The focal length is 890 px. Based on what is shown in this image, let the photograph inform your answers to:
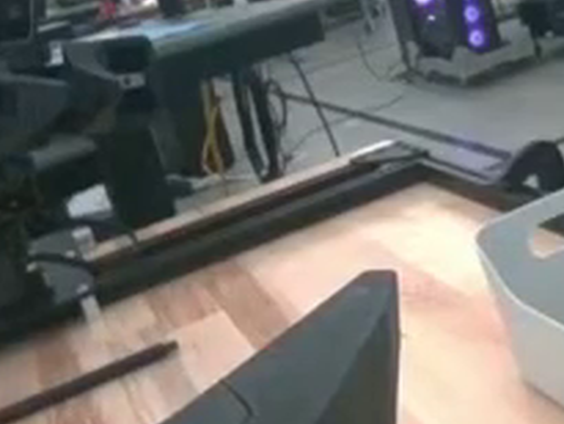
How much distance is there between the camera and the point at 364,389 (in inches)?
3.35

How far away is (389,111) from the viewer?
493.0 centimetres

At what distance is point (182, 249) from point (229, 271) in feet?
0.219

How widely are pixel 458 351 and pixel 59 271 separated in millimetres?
384

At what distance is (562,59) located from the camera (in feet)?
16.116

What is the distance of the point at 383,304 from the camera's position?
0.096 meters

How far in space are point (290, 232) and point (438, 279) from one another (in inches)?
8.52

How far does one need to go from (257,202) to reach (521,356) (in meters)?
0.448

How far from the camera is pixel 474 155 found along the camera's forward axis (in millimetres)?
798

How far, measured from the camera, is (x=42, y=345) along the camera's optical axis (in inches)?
28.33

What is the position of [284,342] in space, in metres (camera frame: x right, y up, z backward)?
(0.001, -0.012, -0.086)

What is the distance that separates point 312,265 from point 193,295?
0.094m

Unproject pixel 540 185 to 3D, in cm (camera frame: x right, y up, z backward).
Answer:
(21.2, 2.1, -70.7)

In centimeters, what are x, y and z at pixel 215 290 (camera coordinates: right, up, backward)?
(-4.7, -6.0, -72.5)

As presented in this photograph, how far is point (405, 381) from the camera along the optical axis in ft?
1.646

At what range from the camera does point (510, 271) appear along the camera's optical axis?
1.584ft

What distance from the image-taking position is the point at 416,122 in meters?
4.584
